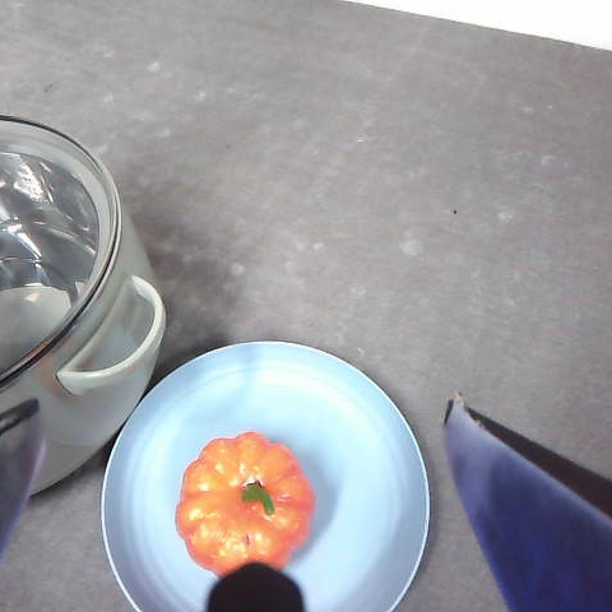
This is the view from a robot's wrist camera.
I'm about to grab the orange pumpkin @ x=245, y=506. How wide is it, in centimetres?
about 7.6 cm
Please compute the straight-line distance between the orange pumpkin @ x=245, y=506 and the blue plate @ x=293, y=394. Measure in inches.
about 4.1 in
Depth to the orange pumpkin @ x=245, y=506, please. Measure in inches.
about 12.3 in
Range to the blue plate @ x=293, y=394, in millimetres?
about 400 mm
